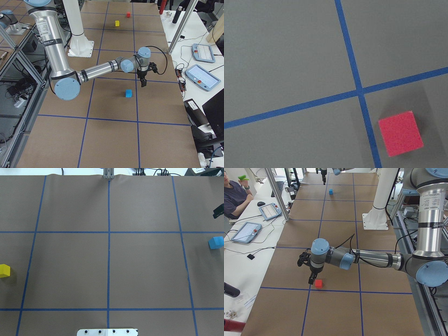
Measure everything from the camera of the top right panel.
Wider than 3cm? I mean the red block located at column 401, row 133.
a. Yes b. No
a. Yes
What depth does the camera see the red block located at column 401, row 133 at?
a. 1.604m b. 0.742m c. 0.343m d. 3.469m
c. 0.343m
